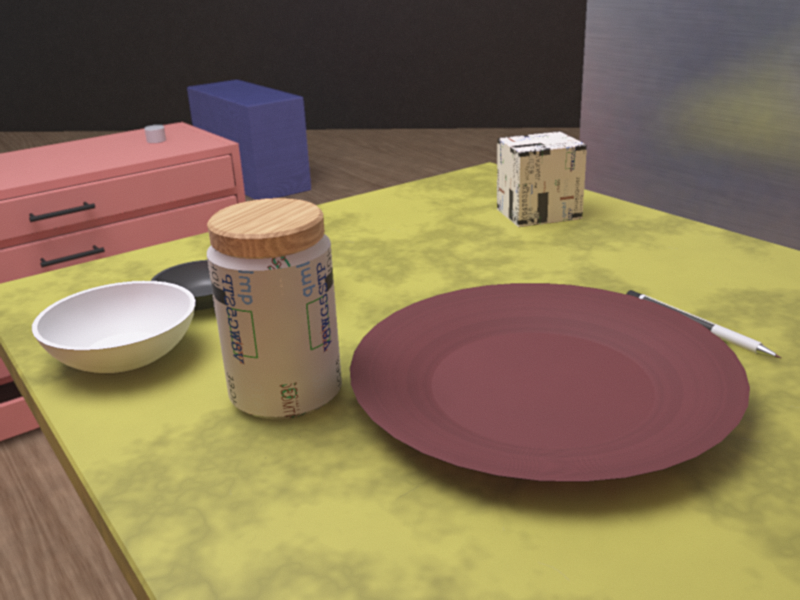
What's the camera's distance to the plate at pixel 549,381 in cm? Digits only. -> 51.5
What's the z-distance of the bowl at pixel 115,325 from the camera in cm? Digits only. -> 60.5
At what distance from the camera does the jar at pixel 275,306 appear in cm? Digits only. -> 45.5
